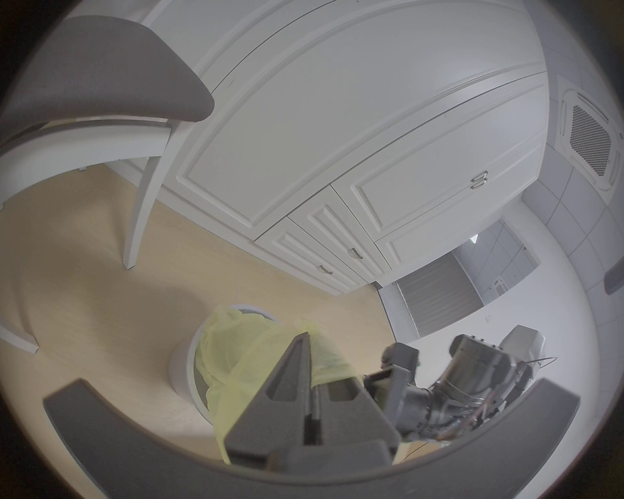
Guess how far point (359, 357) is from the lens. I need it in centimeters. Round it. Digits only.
103

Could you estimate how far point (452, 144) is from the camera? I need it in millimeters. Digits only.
409

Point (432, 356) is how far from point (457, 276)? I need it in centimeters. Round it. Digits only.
497

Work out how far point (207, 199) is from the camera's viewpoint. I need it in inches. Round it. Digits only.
19

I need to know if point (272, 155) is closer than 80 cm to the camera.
Yes.

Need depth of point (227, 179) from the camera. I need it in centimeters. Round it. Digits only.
44

